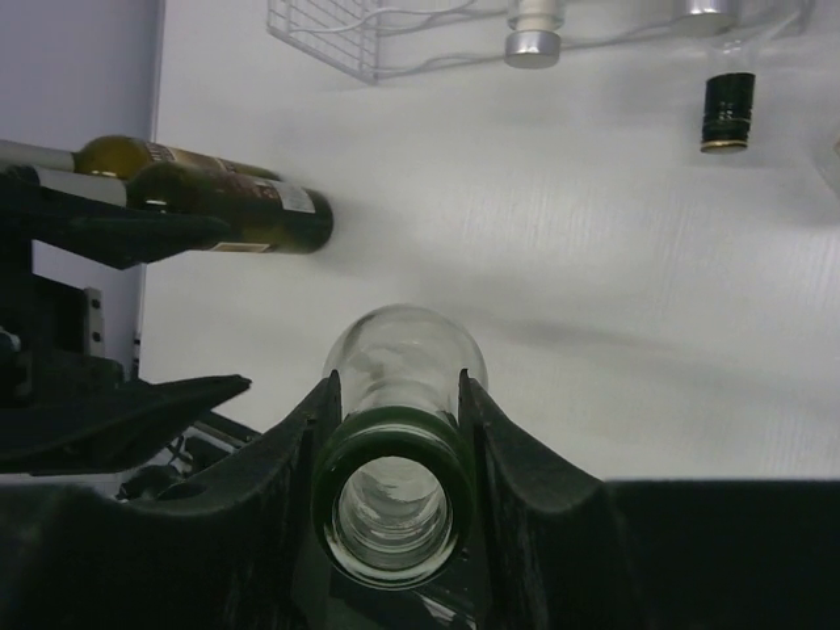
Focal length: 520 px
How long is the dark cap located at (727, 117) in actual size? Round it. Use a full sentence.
The object referred to as the dark cap located at (727, 117) is roughly 0.05 meters long.
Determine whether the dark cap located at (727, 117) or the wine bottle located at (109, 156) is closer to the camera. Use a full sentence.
Looking at the dark cap located at (727, 117) and the wine bottle located at (109, 156), the camera sits closer to the dark cap.
